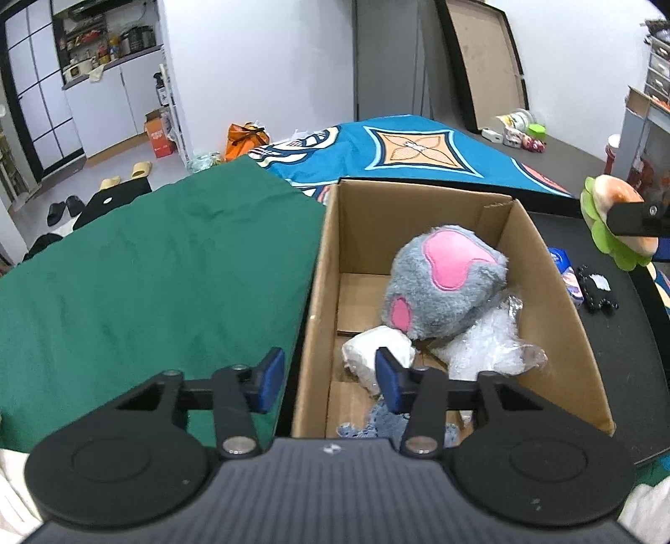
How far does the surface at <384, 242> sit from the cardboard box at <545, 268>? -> Around 12.9 cm.
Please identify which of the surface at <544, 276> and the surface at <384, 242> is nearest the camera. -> The surface at <544, 276>.
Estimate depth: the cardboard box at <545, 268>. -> Around 16.6 cm.
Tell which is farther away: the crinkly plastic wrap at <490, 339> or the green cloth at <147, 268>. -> The green cloth.
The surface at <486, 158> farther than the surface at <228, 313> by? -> Around 18.1 cm.
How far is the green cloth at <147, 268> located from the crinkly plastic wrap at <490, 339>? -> Around 35.4 cm.
